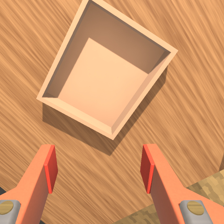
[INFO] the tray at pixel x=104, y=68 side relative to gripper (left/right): right
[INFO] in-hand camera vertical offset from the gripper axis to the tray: up: 4 millimetres
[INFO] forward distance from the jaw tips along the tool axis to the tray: 228 millimetres
